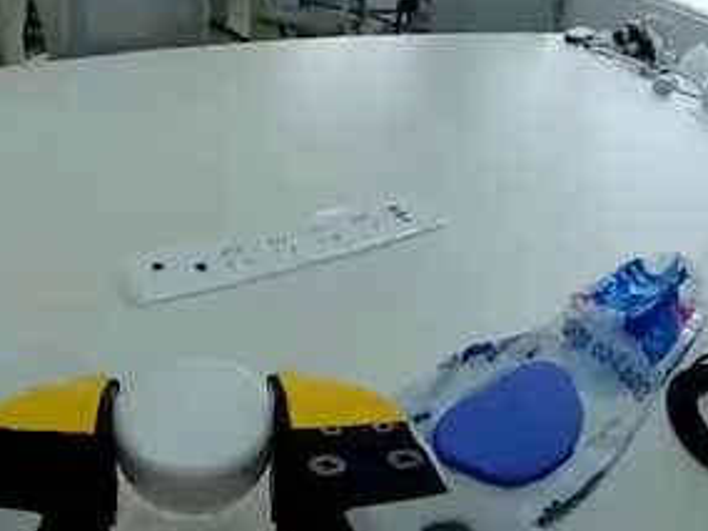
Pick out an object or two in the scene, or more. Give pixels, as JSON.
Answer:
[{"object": "clear white-capped jar", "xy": [193, 514]}]

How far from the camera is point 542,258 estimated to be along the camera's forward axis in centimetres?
47.5

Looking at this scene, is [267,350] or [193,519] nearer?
[193,519]

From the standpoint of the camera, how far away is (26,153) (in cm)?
47.3

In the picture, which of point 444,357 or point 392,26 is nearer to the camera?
point 444,357

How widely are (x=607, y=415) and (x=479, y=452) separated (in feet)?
0.330

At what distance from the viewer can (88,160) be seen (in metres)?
0.484

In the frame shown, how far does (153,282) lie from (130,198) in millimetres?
122

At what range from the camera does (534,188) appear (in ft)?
1.909

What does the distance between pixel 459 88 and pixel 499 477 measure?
69.5 cm

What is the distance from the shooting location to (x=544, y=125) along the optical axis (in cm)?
75.0

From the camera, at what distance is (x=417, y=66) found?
906mm

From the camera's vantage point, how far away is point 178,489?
0.093 m

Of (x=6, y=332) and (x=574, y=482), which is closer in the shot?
(x=574, y=482)

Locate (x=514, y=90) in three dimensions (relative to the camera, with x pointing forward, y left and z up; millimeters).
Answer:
(870, -298, 285)

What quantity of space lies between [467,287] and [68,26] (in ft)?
4.441

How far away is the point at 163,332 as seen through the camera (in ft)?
1.091

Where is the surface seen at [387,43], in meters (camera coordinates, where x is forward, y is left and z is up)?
(1.009, -0.085, 0.441)
